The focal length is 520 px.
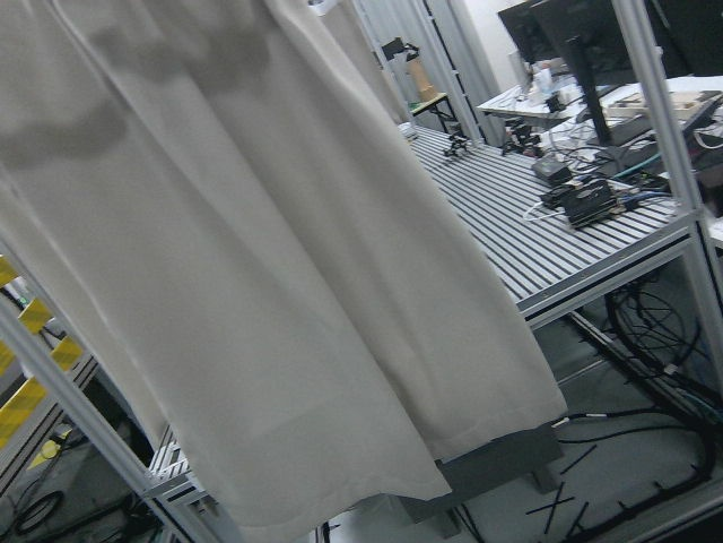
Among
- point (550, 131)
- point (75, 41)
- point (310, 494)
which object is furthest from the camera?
point (550, 131)

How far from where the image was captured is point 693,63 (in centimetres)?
128.3

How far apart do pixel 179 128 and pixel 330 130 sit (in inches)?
8.65

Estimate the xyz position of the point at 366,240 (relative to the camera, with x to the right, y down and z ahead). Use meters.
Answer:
(0.008, -0.054, 0.849)

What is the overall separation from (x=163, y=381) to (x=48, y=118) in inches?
18.14

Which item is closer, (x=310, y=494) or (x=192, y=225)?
(x=192, y=225)

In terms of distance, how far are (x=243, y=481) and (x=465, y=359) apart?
0.475 meters

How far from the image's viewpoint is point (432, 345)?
0.902m

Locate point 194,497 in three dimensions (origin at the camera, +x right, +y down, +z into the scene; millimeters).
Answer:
(-328, 440, 1031)

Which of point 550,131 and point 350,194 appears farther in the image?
point 550,131

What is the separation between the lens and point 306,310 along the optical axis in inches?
33.12

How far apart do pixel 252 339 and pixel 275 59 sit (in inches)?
18.49

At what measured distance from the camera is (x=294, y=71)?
0.776 m

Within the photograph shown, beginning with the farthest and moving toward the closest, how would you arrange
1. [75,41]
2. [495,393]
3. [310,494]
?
[310,494] > [495,393] > [75,41]

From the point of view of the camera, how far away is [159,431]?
1188 millimetres

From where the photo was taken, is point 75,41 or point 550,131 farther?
point 550,131

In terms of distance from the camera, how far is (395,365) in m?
0.919

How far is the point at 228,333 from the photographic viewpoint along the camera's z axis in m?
0.930

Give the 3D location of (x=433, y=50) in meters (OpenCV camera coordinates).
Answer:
(0.250, -0.779, 1.830)

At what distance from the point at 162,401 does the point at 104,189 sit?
14.85 inches

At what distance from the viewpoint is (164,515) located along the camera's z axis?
1.033 m

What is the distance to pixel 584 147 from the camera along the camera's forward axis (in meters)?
1.571

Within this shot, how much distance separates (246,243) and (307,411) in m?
0.362
